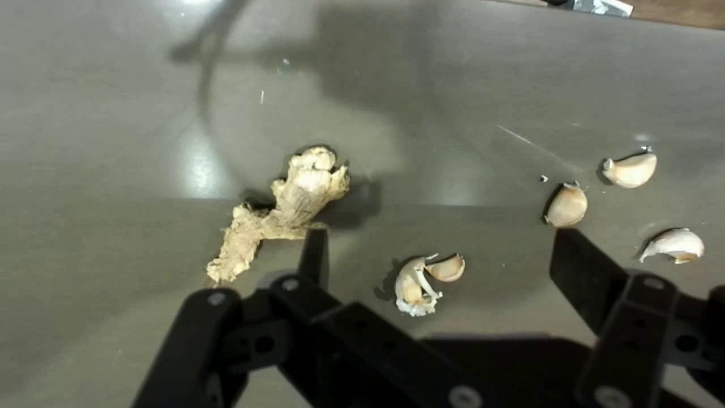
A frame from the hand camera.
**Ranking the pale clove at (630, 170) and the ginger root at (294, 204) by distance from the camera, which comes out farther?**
The pale clove.

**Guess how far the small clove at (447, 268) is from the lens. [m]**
0.268 m.

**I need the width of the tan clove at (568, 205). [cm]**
2.3 cm.

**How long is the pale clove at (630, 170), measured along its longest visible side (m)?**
0.034 m.

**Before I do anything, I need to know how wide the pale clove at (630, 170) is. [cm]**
2.1 cm.

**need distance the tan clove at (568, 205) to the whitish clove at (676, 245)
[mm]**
96 mm.

